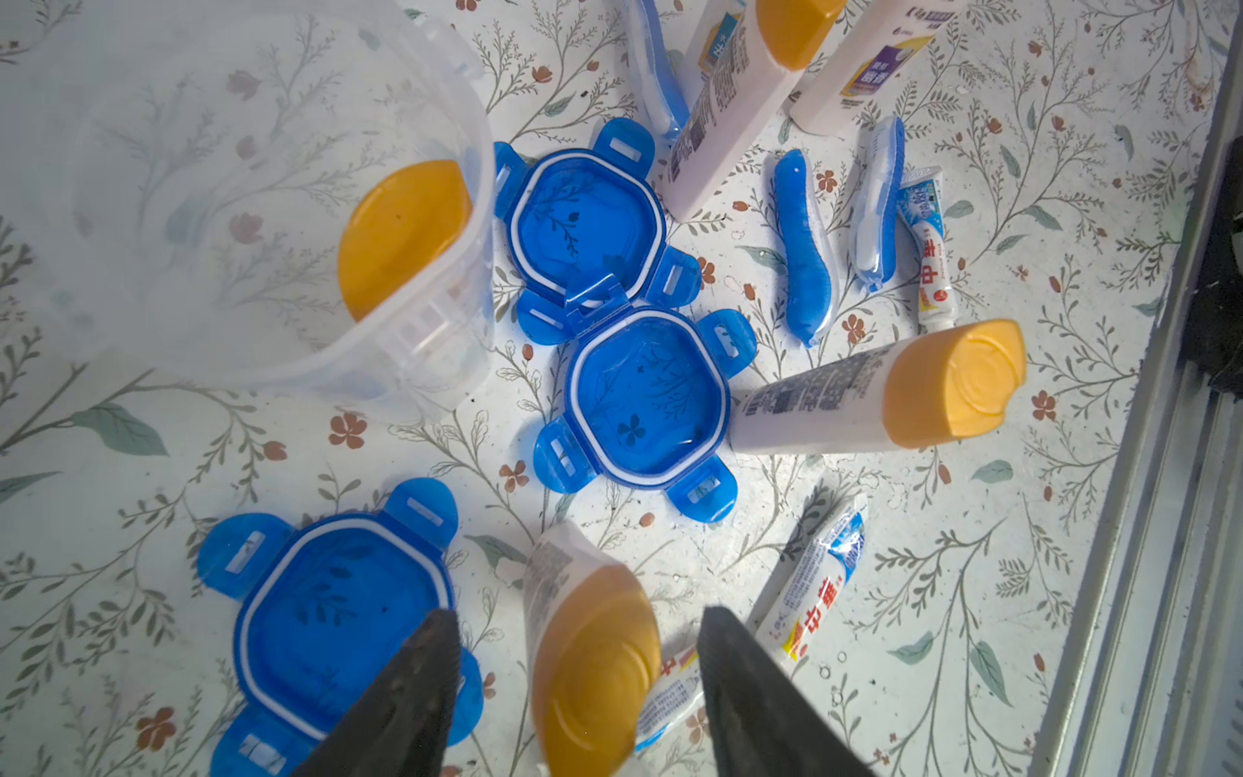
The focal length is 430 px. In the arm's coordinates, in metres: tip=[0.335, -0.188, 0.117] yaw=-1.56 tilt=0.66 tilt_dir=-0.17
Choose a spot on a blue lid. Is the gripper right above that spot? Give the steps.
Blue lid: at (338, 607)
Going straight down, the gripper lands at: (561, 545)
Error right in the image: about -0.094 m
Error up in the image: about -0.021 m
Image right, in the arm's axes = (cos(yaw), sin(yaw)) = (cos(-1.56), sin(-1.56)) = (0.011, -1.000)
Image up, in the arm's axes = (-sin(yaw), cos(yaw)) = (1.000, 0.011)
Move = error right * image right + error up * image up = -0.094 * (0.011, -1.000) + (-0.021) * (1.000, 0.011) = (-0.022, 0.094) m
Target = tip + move = (0.335, -0.188) + (-0.022, 0.094) = (0.313, -0.094) m
Distance to move = sqrt((-0.022)^2 + 0.094^2) = 0.097 m
Lined up (within 0.02 m)? 0.097 >= 0.02, so no
